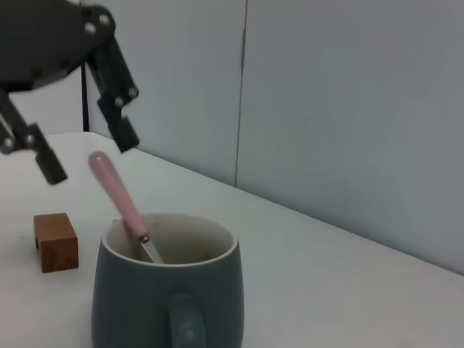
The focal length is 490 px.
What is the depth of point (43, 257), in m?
0.41
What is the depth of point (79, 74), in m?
0.90
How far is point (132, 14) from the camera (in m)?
0.77
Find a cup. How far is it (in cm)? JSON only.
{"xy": [168, 319], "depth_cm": 24.8}
